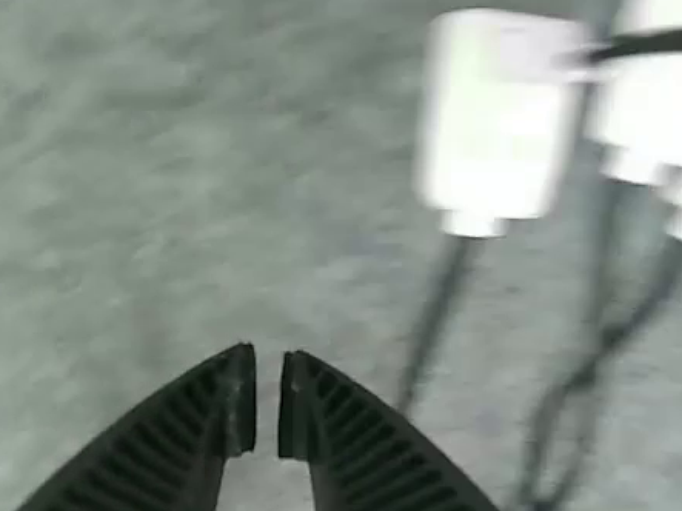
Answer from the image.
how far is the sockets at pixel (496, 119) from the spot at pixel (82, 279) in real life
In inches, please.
4.8 inches
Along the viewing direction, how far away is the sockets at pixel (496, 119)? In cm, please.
18.5 centimetres
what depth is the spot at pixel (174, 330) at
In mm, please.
201 millimetres
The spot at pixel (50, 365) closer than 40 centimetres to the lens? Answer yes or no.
Yes
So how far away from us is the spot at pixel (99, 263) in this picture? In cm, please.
19.4 centimetres
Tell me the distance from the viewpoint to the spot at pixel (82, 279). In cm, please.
19.5 centimetres
